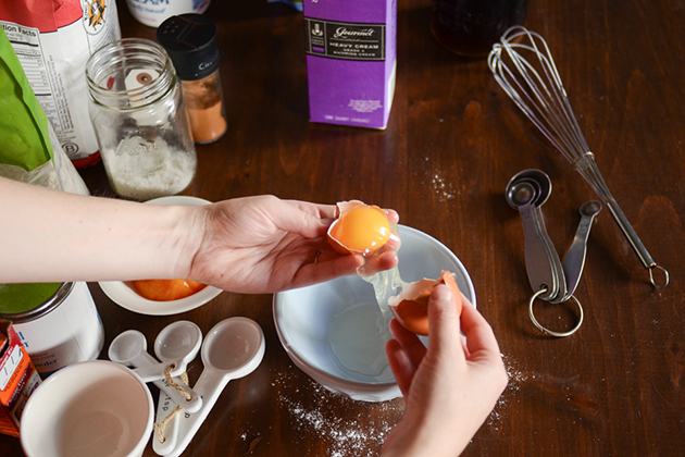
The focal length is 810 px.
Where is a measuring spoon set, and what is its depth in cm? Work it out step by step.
Pixel: (543, 248)
Endpoints: (532, 170), (569, 335)
Apparent size = √((569 − 532)² + (335 − 170)²) = 169 px
Physical size ≈ 12.9 cm
Depth = focal length × physical size / apparent size = 810 × 12.9 / 169 = 61.8 cm
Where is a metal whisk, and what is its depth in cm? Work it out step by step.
Pixel: (556, 118)
Endpoints: (503, 35), (662, 285)
Apparent size = √((662 − 503)² + (285 − 35)²) = 296 px
Physical size ≈ 26.8 cm
Depth = focal length × physical size / apparent size = 810 × 26.8 / 296 = 73.3 cm
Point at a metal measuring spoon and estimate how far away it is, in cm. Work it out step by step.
Pixel: (542, 229)
Endpoints: (533, 169), (560, 301)
Apparent size = √((560 − 533)² + (301 − 169)²) = 135 px
Physical size ≈ 10.2 cm
Depth = focal length × physical size / apparent size = 810 × 10.2 / 135 = 61.2 cm
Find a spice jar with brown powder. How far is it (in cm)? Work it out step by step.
Pixel: (197, 72)
Endpoints: (183, 14), (213, 140)
Apparent size = √((213 − 183)² + (140 − 14)²) = 130 px
Physical size ≈ 10.3 cm
Depth = focal length × physical size / apparent size = 810 × 10.3 / 130 = 64.2 cm
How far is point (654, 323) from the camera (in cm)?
59.3
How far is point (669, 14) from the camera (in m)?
0.819
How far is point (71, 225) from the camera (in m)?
0.513
